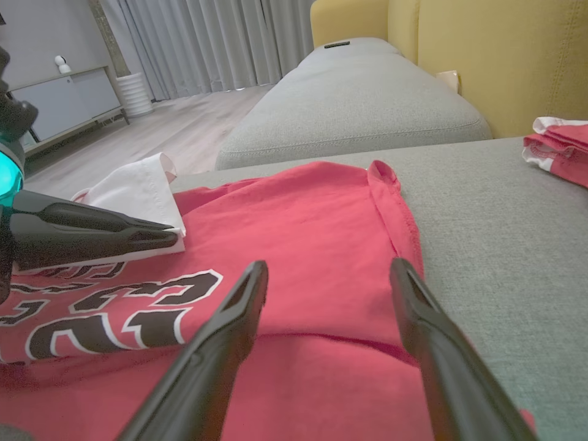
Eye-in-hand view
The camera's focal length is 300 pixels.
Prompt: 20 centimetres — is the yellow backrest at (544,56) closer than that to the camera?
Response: Nope

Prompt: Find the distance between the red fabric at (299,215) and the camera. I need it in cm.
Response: 23.1 centimetres

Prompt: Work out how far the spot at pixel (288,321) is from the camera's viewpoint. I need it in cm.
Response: 13.7 centimetres

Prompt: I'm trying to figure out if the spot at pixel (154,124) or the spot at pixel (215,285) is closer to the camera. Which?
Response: The spot at pixel (215,285)

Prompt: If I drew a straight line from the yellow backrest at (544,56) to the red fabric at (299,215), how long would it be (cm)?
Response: 48.7 centimetres

